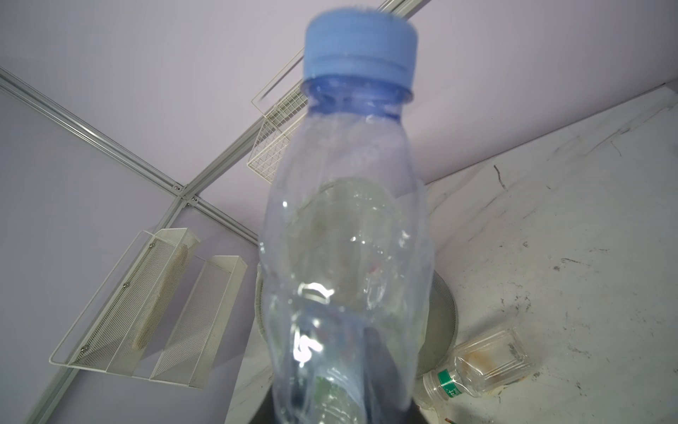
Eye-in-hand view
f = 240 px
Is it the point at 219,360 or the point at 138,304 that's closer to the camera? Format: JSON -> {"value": "point at 138,304"}
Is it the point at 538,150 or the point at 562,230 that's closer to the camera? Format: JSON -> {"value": "point at 562,230"}
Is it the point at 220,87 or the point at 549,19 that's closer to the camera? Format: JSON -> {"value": "point at 549,19"}
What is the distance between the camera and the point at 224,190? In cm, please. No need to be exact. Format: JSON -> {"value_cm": 81}
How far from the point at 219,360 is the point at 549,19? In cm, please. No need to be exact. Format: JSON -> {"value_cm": 110}
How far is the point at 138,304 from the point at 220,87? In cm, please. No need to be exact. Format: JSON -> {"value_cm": 57}
